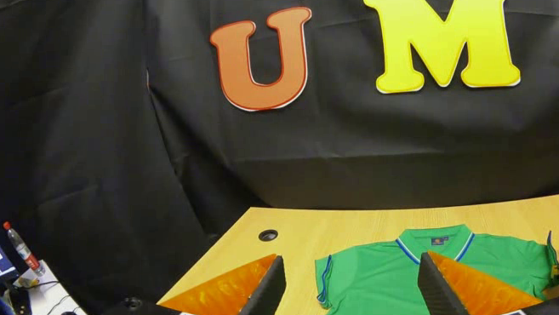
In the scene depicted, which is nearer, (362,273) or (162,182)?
(362,273)

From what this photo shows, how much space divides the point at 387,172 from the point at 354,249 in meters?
0.237

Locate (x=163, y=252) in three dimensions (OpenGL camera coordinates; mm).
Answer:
(-416, -356, -823)

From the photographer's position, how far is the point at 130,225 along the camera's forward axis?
0.756 m

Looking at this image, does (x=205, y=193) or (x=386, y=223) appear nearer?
(x=386, y=223)

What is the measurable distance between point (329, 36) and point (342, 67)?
9.8 centimetres

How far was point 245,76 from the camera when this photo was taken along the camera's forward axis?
0.727 meters

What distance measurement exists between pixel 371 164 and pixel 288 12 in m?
0.502

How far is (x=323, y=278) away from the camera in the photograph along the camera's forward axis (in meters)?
0.489

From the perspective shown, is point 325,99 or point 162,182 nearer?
point 325,99

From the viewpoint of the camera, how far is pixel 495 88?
0.449m

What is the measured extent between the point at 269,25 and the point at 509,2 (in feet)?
2.016

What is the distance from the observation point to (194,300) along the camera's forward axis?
0.103 m

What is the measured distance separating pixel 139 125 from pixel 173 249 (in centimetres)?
46.4

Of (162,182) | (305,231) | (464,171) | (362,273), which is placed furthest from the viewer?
(162,182)

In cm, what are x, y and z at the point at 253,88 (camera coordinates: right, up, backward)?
(-7.7, 21.2, -72.6)

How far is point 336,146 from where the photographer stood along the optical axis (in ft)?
2.208

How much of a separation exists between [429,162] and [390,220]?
0.197m

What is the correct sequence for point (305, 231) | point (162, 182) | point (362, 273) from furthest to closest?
point (162, 182)
point (305, 231)
point (362, 273)

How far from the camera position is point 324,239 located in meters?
0.630

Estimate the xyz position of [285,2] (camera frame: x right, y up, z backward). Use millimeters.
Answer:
(-14, 460, -615)

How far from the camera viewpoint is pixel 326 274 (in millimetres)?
505

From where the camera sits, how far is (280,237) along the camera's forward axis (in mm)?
681
